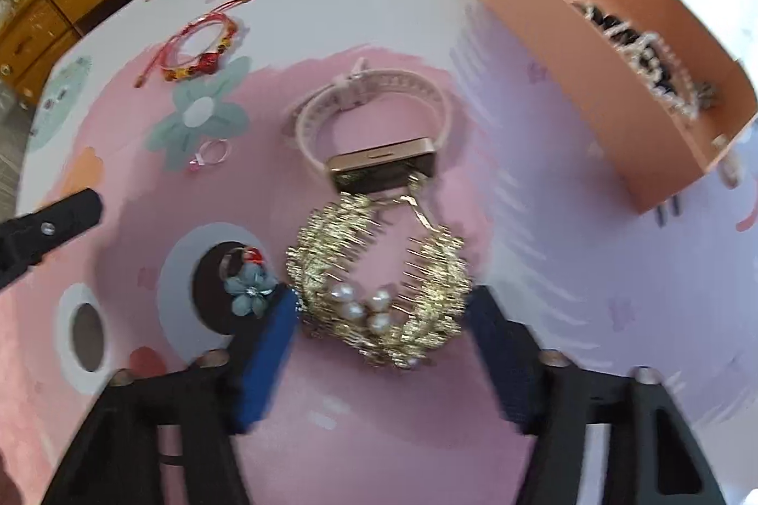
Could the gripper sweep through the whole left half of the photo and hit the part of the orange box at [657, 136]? No
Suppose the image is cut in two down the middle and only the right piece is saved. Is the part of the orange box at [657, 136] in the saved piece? Yes
